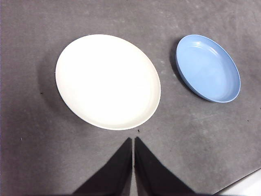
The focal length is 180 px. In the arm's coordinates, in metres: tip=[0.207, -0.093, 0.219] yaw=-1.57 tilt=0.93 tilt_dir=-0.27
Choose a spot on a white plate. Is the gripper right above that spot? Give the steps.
White plate: at (107, 81)
Going straight down, the gripper lands at: (89, 179)
Gap right in the image ≈ 0.013 m
Gap up in the image ≈ 0.182 m
Image right, in the arm's axes = (cos(yaw), sin(yaw)) = (cos(-1.57), sin(-1.57)) = (0.001, -1.000)
Image up, in the arm's axes = (-sin(yaw), cos(yaw)) = (1.000, 0.001)
Move = gap right * image right + gap up * image up = 0.013 * (0.001, -1.000) + 0.182 * (1.000, 0.001) = (0.182, -0.013) m
Goal = tip + move = (0.207, -0.093) + (0.182, -0.013) = (0.389, -0.106) m
Distance to move = sqrt(0.182^2 + (-0.013)^2) = 0.182 m
Lined up (within 0.02 m)? 0.182 >= 0.02, so no
